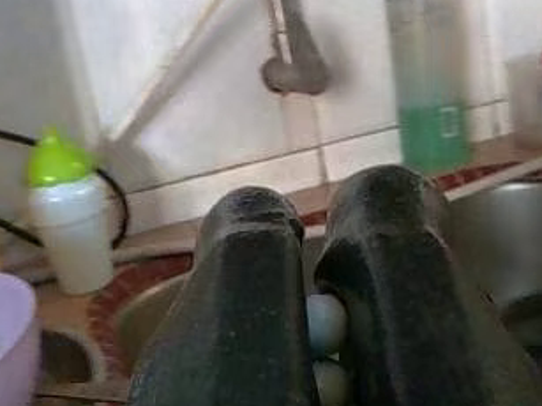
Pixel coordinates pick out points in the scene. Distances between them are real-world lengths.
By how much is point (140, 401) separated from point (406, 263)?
31 mm

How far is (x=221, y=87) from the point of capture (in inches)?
23.61

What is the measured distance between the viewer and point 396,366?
0.064m

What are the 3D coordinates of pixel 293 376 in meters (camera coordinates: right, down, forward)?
(0.002, 0.015, 0.062)

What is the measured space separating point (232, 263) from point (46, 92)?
20.18 inches

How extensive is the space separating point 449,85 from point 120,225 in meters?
0.304

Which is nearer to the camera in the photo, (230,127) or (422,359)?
(422,359)

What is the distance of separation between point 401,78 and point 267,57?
0.120m

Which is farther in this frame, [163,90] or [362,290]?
[163,90]

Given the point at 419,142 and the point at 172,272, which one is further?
the point at 419,142

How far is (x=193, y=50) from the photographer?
585 mm

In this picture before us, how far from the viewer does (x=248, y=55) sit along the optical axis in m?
0.603

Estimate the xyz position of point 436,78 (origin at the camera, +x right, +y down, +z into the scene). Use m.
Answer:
(0.143, -0.108, 0.615)

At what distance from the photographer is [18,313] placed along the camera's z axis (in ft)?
1.083

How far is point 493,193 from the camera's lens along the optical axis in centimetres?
59.9

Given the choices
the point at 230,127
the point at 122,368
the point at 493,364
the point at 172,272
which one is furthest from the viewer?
the point at 230,127

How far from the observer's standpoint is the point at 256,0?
594mm

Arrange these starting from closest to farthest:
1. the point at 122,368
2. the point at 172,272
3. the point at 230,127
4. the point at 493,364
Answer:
the point at 493,364, the point at 122,368, the point at 172,272, the point at 230,127

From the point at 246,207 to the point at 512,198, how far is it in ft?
1.799

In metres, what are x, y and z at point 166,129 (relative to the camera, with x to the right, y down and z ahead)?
(-0.087, -0.061, 0.590)

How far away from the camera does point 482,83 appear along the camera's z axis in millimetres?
697

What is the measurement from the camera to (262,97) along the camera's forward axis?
615mm

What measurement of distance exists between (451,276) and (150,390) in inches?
1.26
